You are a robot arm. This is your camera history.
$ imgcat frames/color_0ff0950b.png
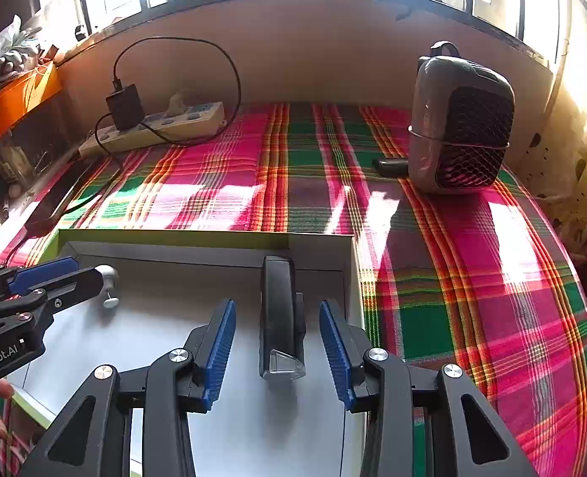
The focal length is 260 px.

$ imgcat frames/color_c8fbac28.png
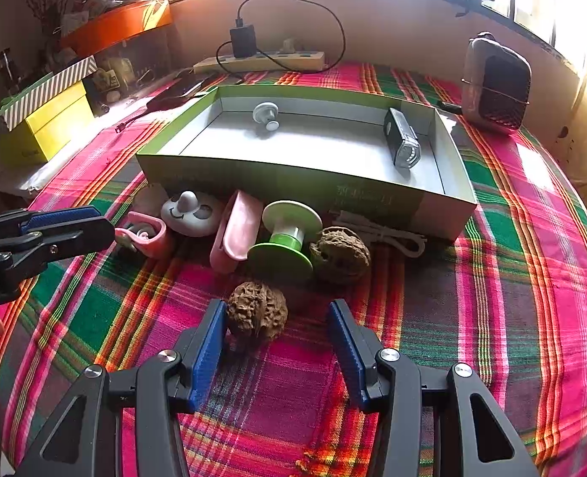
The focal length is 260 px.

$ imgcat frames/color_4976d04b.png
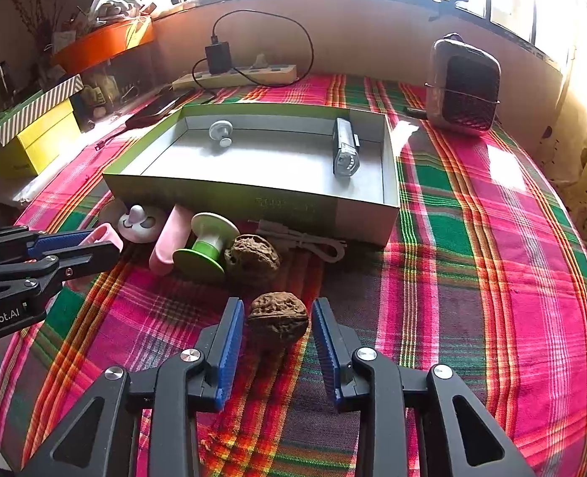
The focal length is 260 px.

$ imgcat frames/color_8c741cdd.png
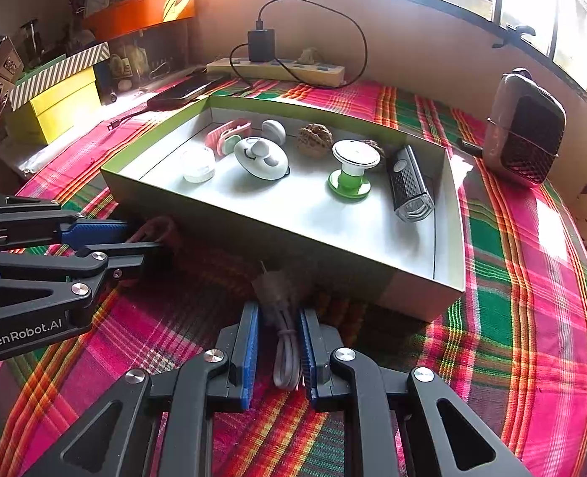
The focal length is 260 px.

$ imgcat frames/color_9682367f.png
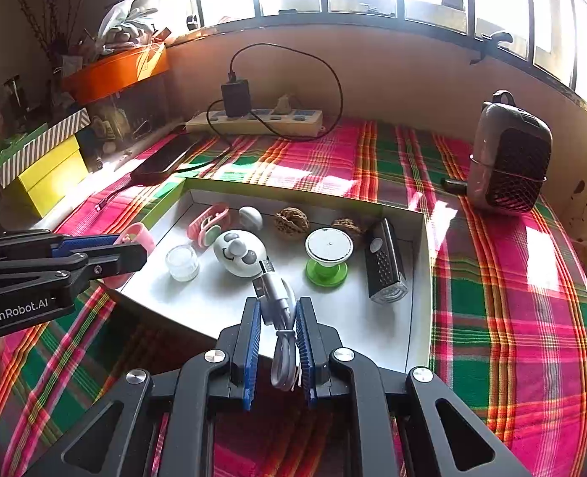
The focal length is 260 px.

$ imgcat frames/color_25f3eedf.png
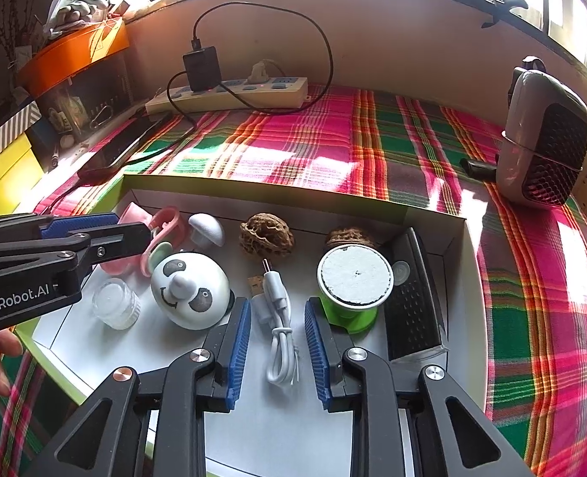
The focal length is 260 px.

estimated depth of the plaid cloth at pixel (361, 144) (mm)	244
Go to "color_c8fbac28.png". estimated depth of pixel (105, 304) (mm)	130
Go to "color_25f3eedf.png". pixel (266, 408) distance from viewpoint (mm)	100
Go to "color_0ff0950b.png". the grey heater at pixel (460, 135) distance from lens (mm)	170
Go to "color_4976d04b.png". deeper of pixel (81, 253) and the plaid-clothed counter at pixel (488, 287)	plaid-clothed counter at pixel (488, 287)
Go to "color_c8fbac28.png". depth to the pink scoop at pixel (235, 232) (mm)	132
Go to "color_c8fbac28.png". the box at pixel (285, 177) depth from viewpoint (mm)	152
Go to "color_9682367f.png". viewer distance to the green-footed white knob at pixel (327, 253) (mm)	178
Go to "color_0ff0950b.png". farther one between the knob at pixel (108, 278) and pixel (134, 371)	knob at pixel (108, 278)
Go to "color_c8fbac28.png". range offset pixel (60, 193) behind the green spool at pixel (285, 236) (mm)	83
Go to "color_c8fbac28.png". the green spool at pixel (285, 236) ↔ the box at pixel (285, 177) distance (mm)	42
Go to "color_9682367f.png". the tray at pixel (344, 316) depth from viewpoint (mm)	177
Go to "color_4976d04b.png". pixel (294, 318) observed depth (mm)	114
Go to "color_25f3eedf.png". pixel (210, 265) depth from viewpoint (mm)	134
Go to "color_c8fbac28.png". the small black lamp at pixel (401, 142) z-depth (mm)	183
